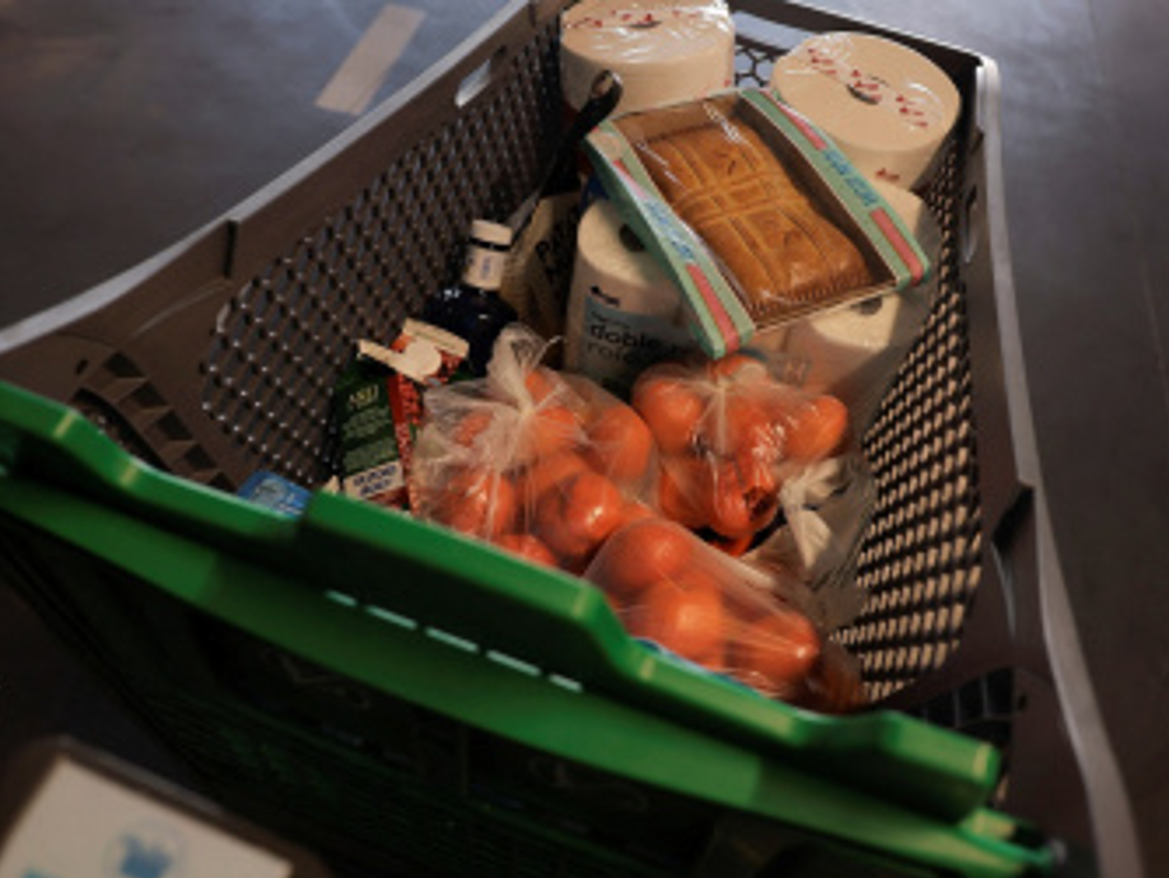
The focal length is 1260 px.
Query: how wide the glass bottle is?
Result: It measures about 76 mm.
Query: How far back from the lens is the plastic bag of tomatoes at (722, 617)?
Result: It's roughly 943 mm from the lens.
Query: The patterned toilet roll at (873, 103) — depth?
Result: The patterned toilet roll at (873, 103) sits about 1133 mm away.
Query: Please compute the straight-line distance between the plastic bag of tomatoes at (722, 617) and the patterned toilet roll at (873, 103).
Result: About 506 mm.
Query: What's the z-distance of the glass bottle from the camera?
Result: Roughly 1191 mm from the viewpoint.
